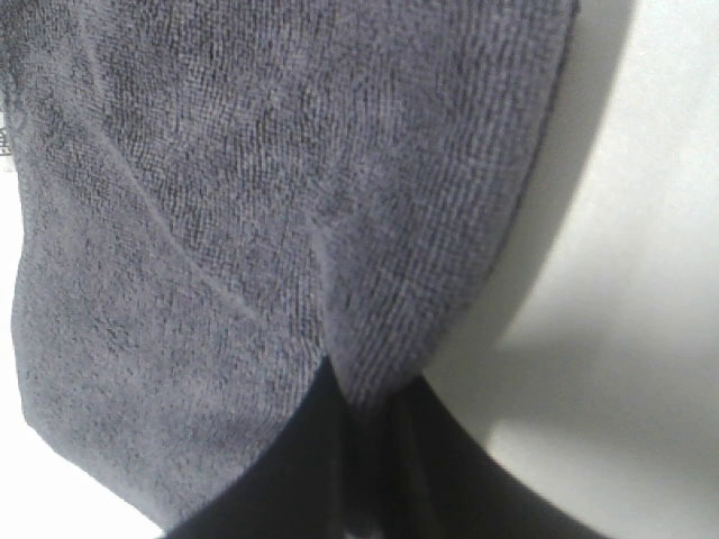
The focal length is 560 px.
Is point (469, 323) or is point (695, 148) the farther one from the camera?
point (469, 323)
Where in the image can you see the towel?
(280, 224)
